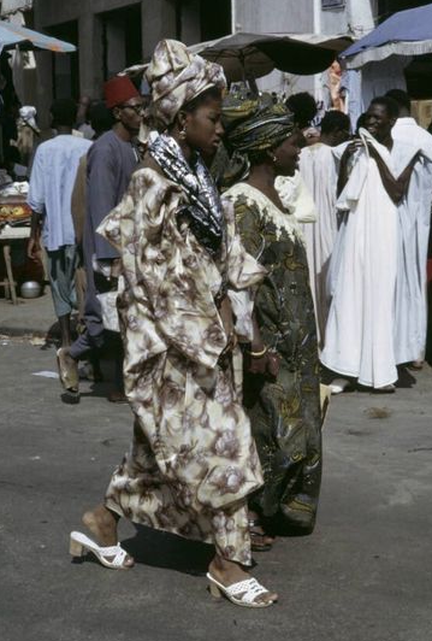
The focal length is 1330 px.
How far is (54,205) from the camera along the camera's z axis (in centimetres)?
1008

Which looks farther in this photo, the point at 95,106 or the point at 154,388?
the point at 95,106

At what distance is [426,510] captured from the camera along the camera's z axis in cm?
578

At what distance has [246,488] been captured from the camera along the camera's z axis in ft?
14.8

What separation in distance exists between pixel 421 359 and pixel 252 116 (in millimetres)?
4452

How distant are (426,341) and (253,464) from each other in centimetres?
558

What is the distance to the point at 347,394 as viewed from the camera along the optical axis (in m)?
8.67

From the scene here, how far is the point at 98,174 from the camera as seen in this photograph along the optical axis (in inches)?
323

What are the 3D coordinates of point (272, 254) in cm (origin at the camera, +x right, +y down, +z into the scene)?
(22, -26, 520)

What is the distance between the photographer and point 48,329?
11693mm

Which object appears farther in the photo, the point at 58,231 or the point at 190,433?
the point at 58,231

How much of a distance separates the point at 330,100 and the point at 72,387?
647cm

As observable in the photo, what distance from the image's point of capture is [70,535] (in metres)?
5.38

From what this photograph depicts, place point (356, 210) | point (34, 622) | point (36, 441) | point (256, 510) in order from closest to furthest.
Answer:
point (34, 622), point (256, 510), point (36, 441), point (356, 210)

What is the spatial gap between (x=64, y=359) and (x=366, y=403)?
1.91m

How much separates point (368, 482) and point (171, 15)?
42.8 ft

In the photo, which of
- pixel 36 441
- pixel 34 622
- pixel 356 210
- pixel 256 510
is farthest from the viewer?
pixel 356 210

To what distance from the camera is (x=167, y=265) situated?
447 cm

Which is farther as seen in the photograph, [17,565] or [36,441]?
[36,441]

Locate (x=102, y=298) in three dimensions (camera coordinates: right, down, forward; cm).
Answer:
(-66, -13, 786)

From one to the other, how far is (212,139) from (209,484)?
1188 millimetres

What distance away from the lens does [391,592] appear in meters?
4.70

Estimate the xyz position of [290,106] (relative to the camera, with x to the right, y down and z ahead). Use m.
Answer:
(0.54, -1.54, 9.60)
